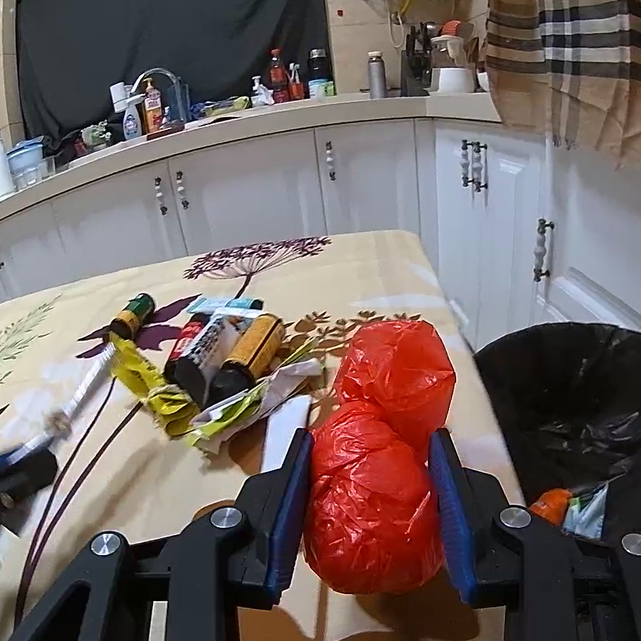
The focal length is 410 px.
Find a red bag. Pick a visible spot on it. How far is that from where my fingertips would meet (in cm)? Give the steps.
Where the fingertips would meet: at (377, 451), depth: about 12.9 cm
Red bag: at (373, 536), depth: about 8.7 cm
Forward = object depth - fingertip depth = 8.7 - 12.9 = -4.2 cm
Right of the fingertips: about -0.1 cm
Down from the fingertips: about 0.9 cm
Distance = sqrt(forward^2 + right^2 + down^2) = sqrt((-4.2)^2 + (-0.1)^2 + 0.9^2) = 4.3 cm
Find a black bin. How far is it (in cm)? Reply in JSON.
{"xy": [590, 404], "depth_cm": 40.8}
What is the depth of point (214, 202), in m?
1.079
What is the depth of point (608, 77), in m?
0.340
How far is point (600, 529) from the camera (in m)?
0.303
